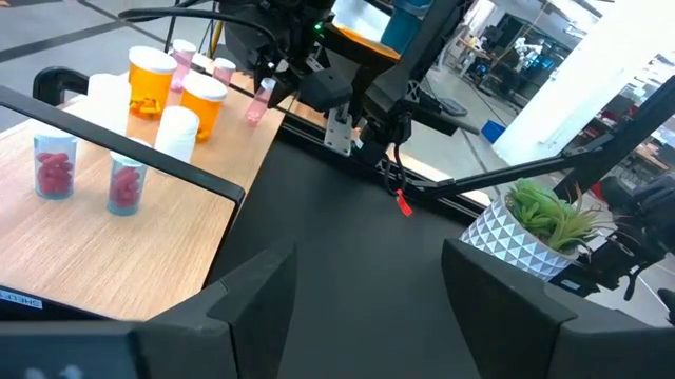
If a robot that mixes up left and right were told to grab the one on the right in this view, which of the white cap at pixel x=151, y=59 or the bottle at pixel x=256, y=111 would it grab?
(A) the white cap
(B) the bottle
A
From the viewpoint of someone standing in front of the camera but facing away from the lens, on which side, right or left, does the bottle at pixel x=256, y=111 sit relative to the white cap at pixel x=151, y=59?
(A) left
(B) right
B
